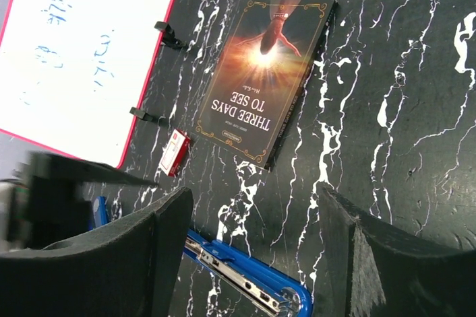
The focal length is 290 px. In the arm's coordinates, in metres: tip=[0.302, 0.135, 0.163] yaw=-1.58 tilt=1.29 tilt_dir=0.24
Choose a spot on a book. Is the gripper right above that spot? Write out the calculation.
Book: pixel (273, 44)
Going straight down, the gripper lands at: (368, 217)
Error right in the image ~ -0.089 m
Error up in the image ~ 0.223 m
Image right, in the arm's axes = (cos(yaw), sin(yaw)) = (cos(-1.58), sin(-1.58)) = (-0.009, -1.000)
Image up, in the arm's axes = (-sin(yaw), cos(yaw)) = (1.000, -0.009)
Move = error right * image right + error up * image up = -0.089 * (-0.009, -1.000) + 0.223 * (1.000, -0.009) = (0.224, 0.087) m
Goal = tip + move = (0.302, 0.135) + (0.224, 0.087) = (0.526, 0.222) m
Length of the move = sqrt(0.224**2 + 0.087**2) = 0.240 m
Lined up (within 0.02 m)? 0.240 >= 0.02, so no
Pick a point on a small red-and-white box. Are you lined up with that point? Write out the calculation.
Small red-and-white box: pixel (178, 145)
Going straight down, the gripper lands at: (368, 217)
Error right in the image ~ -0.284 m
Error up in the image ~ 0.136 m
Image right, in the arm's axes = (cos(yaw), sin(yaw)) = (cos(-1.58), sin(-1.58)) = (-0.009, -1.000)
Image up, in the arm's axes = (-sin(yaw), cos(yaw)) = (1.000, -0.009)
Move = error right * image right + error up * image up = -0.284 * (-0.009, -1.000) + 0.136 * (1.000, -0.009) = (0.139, 0.283) m
Goal = tip + move = (0.302, 0.135) + (0.139, 0.283) = (0.441, 0.418) m
Length of the move = sqrt(0.139**2 + 0.283**2) = 0.315 m
Lined up (within 0.02 m)? 0.315 >= 0.02, so no
